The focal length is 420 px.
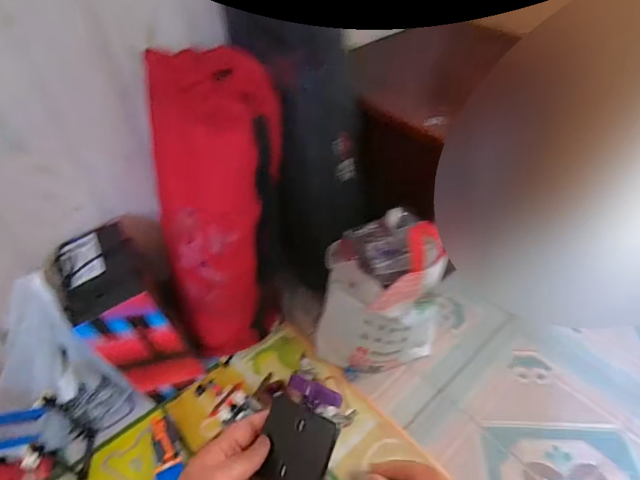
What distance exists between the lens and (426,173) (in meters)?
0.851

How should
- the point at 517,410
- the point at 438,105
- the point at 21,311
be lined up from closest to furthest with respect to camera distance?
the point at 21,311
the point at 517,410
the point at 438,105

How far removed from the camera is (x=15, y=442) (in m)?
0.755

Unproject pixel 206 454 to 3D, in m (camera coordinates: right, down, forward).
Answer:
(-0.095, 0.179, 0.348)

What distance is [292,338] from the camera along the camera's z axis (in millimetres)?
980

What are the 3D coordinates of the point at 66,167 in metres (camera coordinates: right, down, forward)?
(-0.420, -0.120, 0.690)

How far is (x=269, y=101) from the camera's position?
0.665 meters

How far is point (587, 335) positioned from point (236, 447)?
3.288ft

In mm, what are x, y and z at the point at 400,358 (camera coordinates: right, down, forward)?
(187, 276, 967)

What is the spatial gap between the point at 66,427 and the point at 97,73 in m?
0.644

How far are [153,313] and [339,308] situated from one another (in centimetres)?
36.3

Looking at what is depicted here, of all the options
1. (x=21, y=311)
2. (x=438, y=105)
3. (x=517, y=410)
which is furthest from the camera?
(x=438, y=105)

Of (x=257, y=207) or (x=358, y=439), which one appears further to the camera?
(x=358, y=439)

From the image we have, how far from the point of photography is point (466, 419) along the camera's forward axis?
2.818 feet

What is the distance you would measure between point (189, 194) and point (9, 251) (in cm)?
35.3

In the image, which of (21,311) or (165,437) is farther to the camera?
(165,437)

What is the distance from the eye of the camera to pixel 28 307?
26.85 inches

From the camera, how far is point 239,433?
38.2 centimetres

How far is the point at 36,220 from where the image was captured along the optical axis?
75.6 centimetres

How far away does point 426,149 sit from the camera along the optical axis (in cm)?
83.3

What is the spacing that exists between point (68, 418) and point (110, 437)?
0.098 metres

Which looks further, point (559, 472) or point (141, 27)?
point (559, 472)

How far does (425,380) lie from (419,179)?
0.447 m
